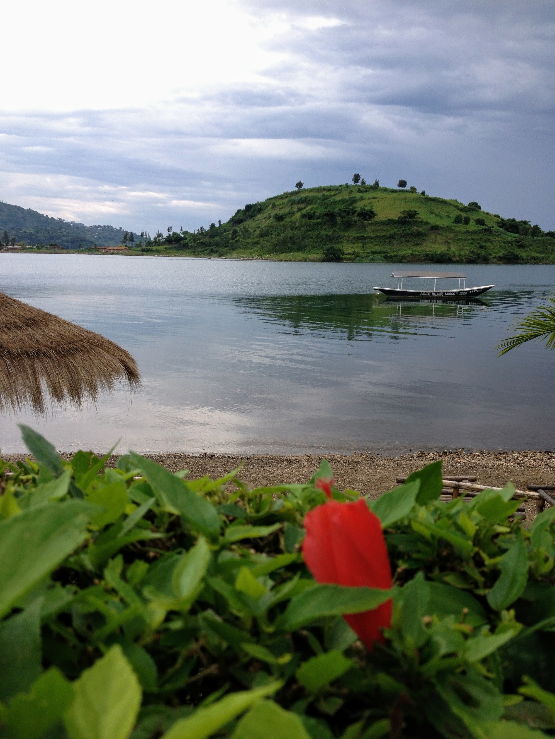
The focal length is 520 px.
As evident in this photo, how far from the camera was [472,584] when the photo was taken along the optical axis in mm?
881

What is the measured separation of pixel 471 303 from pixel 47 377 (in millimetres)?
53560

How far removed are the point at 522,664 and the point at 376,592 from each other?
1.01 ft

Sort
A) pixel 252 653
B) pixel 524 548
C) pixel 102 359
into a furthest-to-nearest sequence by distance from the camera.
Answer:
pixel 102 359 > pixel 524 548 > pixel 252 653

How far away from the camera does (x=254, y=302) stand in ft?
183

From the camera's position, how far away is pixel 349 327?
3875 cm

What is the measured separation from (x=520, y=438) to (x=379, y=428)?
403 centimetres

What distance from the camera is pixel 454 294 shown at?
58.4 m

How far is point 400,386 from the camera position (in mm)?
21656

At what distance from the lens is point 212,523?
2.81 ft

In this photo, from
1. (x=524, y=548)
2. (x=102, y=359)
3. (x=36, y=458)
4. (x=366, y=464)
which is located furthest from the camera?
(x=366, y=464)

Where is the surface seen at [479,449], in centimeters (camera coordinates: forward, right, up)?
(1405, 545, -218)

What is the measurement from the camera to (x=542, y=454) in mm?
12969

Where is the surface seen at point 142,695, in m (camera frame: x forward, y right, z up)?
(0.60, -0.16, -0.38)

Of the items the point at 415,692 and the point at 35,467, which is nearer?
the point at 415,692

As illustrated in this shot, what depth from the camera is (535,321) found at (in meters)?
7.23

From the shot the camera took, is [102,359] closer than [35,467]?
No

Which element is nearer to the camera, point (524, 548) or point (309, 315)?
point (524, 548)

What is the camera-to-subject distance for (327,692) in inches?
24.0

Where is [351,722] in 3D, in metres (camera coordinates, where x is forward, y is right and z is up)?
(0.61, 0.09, -0.42)

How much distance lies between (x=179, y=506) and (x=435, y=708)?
1.47ft

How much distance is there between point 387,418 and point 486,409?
4327 mm

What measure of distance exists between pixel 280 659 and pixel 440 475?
0.62 metres
